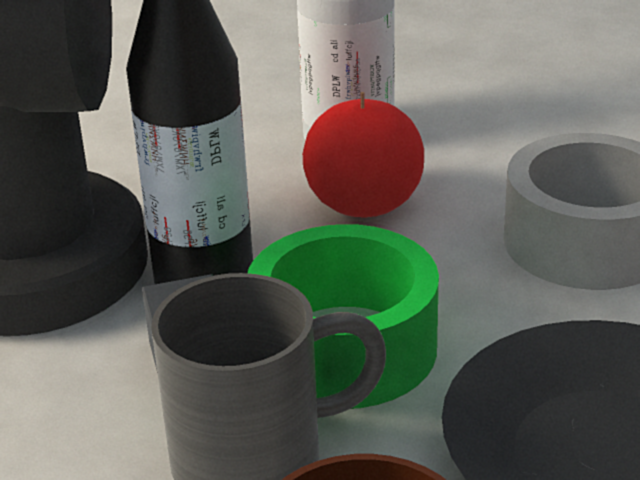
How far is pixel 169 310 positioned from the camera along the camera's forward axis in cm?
57.9

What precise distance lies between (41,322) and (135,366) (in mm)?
63

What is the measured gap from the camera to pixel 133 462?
0.609 m

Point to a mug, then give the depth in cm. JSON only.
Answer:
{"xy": [255, 398], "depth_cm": 54.4}

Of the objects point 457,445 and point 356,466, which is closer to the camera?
point 356,466

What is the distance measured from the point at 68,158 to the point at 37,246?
0.174ft

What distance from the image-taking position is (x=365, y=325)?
58.3 centimetres

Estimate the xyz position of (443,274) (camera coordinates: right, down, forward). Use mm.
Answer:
(73, 20, 734)

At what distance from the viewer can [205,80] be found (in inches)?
25.35

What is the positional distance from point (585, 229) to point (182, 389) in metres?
0.265

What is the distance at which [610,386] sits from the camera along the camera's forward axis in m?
0.636

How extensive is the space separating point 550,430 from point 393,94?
0.320 meters

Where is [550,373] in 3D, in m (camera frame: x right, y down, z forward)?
(0.119, 0.069, 0.639)

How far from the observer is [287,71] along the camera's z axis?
972mm

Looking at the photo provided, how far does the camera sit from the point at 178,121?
2.138 ft

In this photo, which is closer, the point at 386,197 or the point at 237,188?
the point at 237,188

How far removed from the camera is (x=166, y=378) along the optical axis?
55.4 cm

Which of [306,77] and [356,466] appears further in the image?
[306,77]
